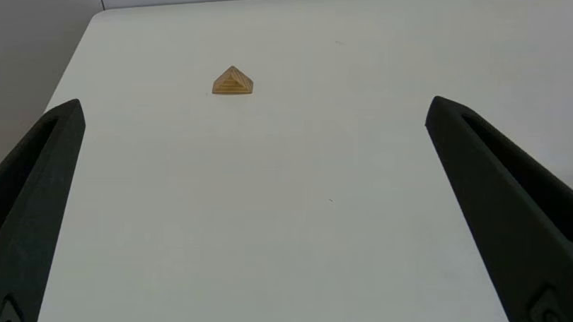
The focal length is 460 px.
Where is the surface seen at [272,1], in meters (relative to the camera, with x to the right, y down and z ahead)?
(-0.023, -0.251, 0.707)

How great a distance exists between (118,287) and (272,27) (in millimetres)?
431

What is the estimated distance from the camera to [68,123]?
0.10 metres

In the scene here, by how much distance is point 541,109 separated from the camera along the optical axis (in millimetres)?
520

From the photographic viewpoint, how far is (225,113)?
0.51 metres

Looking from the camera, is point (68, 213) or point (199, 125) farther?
point (199, 125)

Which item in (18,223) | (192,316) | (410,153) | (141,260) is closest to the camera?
(18,223)

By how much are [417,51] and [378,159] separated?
21.5 cm

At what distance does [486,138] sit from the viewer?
0.349 ft

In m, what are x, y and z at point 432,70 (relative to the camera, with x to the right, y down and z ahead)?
(0.174, -0.110, 0.572)

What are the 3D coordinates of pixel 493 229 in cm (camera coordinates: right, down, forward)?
(4.1, 1.3, 9.8)

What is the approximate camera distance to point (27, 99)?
0.81m

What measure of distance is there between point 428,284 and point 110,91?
0.40 metres

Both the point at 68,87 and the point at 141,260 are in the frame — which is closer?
the point at 141,260

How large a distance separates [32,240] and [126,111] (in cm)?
45.4

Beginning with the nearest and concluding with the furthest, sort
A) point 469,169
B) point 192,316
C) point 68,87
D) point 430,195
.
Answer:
1. point 469,169
2. point 192,316
3. point 430,195
4. point 68,87

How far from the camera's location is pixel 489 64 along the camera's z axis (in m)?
0.58

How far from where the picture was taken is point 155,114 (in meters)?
0.50

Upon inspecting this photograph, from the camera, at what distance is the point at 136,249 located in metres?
0.38

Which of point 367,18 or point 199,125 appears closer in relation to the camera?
point 199,125

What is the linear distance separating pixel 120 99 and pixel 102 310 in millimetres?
269

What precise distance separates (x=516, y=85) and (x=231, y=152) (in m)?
0.34

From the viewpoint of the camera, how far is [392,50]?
0.60 meters
